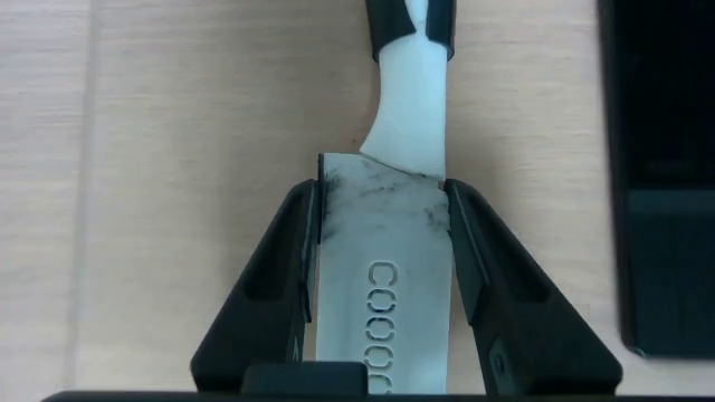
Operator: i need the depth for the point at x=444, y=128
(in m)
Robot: 0.149 m.
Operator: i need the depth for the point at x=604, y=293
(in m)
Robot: 0.153 m.
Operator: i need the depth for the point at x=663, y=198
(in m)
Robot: 0.152 m.
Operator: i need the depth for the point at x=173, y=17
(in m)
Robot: 0.182 m.
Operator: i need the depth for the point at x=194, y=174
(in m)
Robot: 0.167 m.
